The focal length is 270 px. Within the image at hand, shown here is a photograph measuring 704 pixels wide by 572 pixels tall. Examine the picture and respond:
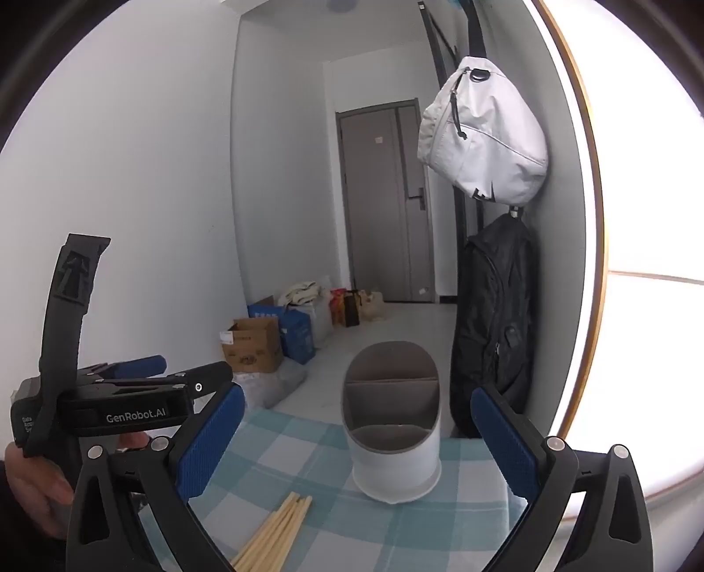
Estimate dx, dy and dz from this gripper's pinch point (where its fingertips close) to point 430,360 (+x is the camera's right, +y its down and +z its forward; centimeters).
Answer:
(7.7, 2.5, 16.4)

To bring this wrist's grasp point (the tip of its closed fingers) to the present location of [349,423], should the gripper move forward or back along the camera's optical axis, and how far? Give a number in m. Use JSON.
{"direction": "forward", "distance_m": 0.149}

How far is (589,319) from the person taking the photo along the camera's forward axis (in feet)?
0.806

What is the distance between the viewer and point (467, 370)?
0.485 metres

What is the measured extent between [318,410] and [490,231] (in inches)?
38.43

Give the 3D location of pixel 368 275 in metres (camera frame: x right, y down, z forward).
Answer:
(0.085, -0.298, 2.715)

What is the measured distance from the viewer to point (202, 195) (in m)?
1.084

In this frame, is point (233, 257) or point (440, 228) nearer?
point (233, 257)

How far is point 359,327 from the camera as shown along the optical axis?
2.052 m

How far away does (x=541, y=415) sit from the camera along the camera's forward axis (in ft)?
1.158

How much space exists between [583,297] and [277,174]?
188.2 cm

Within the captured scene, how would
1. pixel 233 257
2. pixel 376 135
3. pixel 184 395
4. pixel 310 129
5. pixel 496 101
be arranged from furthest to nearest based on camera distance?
pixel 376 135 > pixel 310 129 > pixel 233 257 > pixel 496 101 > pixel 184 395

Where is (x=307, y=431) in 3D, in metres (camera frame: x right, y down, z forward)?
(-0.087, 0.210, 0.412)

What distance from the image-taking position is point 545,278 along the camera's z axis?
0.384 metres

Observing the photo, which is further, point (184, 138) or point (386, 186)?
point (386, 186)

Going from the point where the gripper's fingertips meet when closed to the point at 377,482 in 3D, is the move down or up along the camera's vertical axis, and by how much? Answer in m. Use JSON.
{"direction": "down", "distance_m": 0.161}

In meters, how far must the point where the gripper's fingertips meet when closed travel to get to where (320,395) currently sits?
1.174

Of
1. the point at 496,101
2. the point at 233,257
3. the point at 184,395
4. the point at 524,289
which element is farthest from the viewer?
the point at 233,257

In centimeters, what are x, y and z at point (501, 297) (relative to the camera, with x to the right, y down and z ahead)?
(23.4, -1.3, 40.5)

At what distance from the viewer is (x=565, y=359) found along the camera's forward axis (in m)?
0.290

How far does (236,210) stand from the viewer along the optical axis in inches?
53.22

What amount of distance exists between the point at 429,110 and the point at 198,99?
1335 millimetres

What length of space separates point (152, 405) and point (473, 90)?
502 mm

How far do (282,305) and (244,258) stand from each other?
36.3 centimetres

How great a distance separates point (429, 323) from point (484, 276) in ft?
5.384

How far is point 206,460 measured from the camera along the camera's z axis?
6.6 centimetres

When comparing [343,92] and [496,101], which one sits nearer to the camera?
[496,101]
